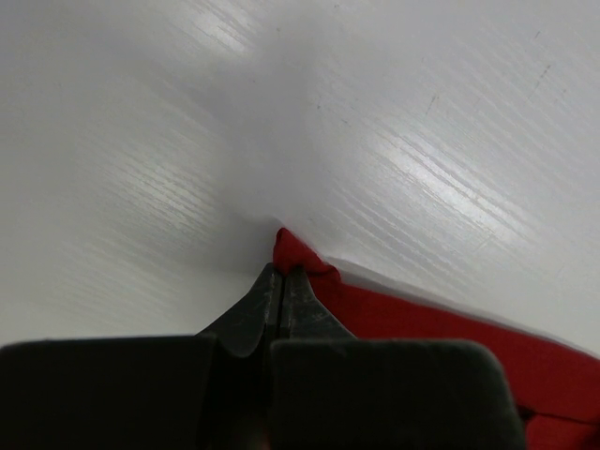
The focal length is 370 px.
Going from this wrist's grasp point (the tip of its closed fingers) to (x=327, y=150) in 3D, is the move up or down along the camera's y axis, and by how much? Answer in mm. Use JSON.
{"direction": "up", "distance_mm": 45}

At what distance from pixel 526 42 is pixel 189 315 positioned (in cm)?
16.4

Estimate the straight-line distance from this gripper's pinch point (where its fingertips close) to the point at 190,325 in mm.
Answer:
49

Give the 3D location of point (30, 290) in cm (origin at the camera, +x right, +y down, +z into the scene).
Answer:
(-10.8, 2.4, 14.4)

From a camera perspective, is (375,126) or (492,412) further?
(375,126)

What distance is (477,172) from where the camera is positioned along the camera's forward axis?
142 mm

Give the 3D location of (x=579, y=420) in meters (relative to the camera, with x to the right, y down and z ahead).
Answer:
(0.150, 0.103, 0.197)

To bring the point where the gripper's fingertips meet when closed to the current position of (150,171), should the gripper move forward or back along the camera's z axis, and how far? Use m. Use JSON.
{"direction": "back", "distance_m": 0.018}

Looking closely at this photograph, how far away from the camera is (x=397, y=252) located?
0.15m

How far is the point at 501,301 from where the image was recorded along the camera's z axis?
166 millimetres

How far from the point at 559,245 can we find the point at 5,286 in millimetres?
229

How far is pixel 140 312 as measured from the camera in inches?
6.00

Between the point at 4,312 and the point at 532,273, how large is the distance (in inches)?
8.83

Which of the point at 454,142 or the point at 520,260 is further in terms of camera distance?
the point at 520,260

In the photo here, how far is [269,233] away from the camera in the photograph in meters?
0.14

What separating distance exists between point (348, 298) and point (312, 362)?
12.4 cm

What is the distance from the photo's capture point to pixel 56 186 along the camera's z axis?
0.427ft

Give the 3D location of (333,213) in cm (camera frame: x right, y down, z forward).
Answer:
(1.2, -0.7, 14.3)

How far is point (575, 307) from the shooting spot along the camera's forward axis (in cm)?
17.1

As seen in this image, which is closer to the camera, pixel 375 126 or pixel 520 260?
pixel 375 126

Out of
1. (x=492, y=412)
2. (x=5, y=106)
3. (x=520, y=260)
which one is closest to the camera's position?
(x=492, y=412)

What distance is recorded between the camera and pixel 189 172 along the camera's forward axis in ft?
0.43

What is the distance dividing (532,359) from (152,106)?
0.20 metres

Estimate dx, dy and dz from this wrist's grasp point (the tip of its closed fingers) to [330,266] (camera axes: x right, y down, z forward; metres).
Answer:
(0.017, -0.001, 0.001)

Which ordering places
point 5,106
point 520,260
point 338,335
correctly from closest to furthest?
point 338,335, point 5,106, point 520,260

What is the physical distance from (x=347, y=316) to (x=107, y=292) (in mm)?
99

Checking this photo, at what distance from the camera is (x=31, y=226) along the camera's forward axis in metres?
0.14
